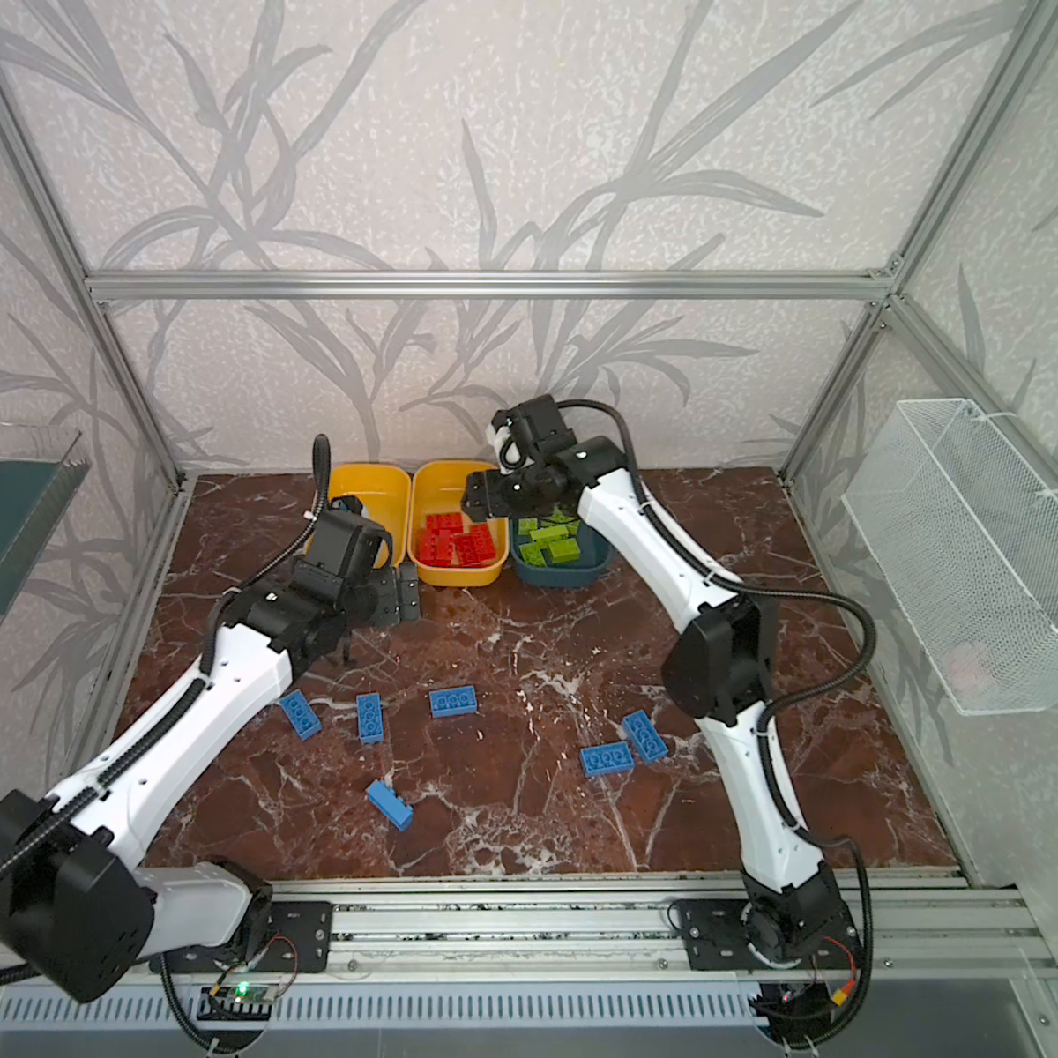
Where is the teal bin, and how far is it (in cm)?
(578, 574), 107.7 cm
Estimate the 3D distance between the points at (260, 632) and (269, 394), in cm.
71.0
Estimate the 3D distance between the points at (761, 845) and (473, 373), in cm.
79.3
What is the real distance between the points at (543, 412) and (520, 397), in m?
0.401
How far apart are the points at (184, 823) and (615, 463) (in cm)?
70.3
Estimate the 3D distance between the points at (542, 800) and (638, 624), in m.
0.318
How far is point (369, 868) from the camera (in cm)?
79.9
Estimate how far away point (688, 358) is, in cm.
109.3
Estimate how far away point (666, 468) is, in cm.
125.0
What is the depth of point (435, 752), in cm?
89.6
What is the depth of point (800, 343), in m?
1.065
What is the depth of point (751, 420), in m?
1.194
